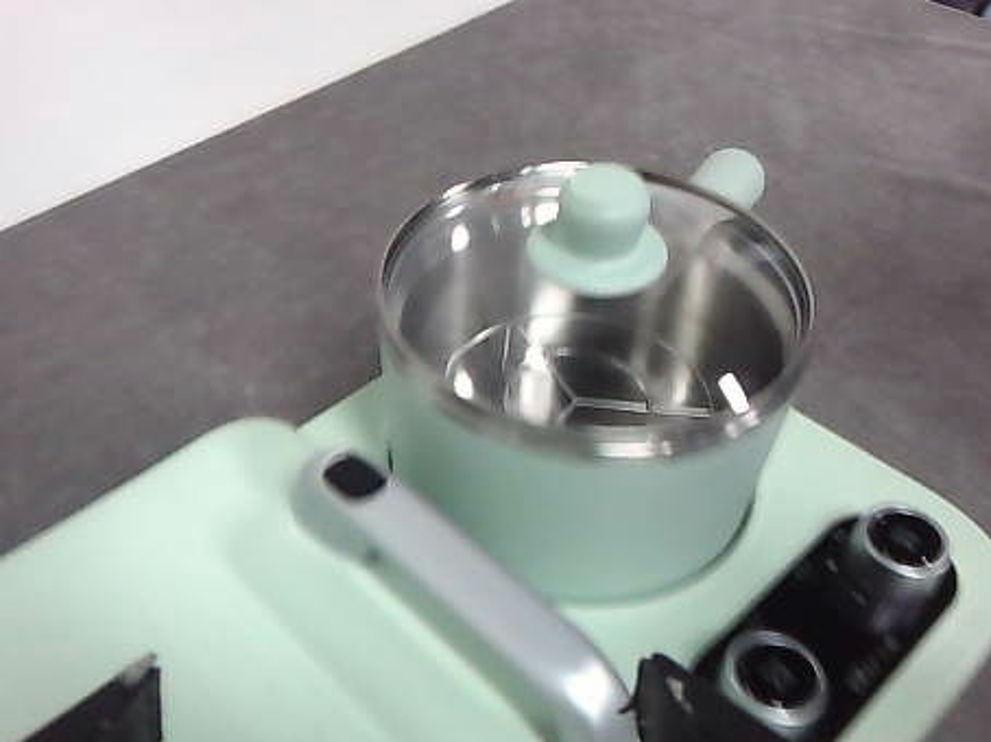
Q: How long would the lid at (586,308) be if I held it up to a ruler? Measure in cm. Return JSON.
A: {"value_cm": 15.4}
